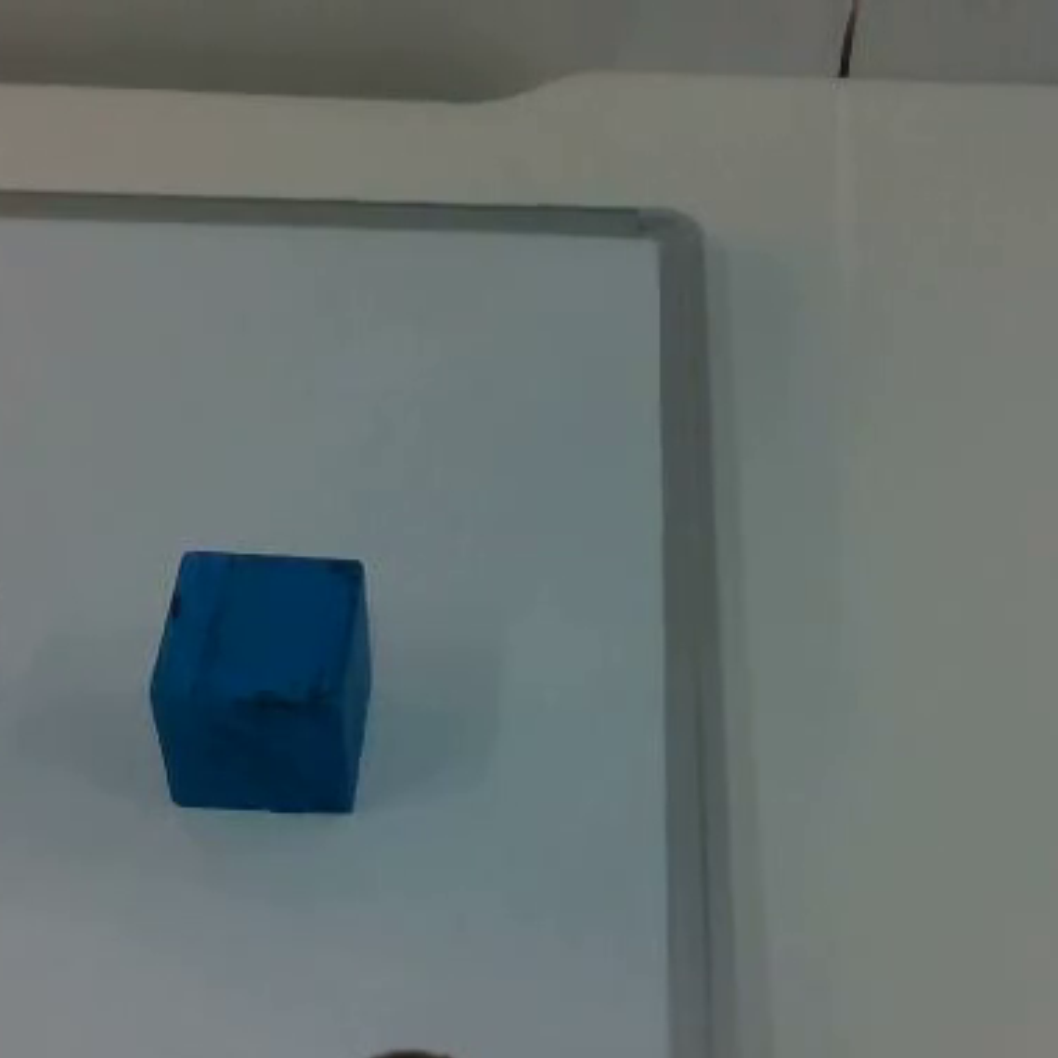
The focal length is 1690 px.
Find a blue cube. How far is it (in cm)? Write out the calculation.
Pixel: (263, 683)
Endpoints: (254, 808), (266, 555)
Apparent size = √((266 − 254)² + (808 − 555)²) = 253 px
Actual size ≈ 6.8 cm
Distance from the camera = focal length × actual size ÷ apparent size = 1690 × 6.8 ÷ 253 = 45.4 cm
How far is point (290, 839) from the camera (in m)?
0.459
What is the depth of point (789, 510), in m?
0.547
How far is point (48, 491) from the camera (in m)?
0.544
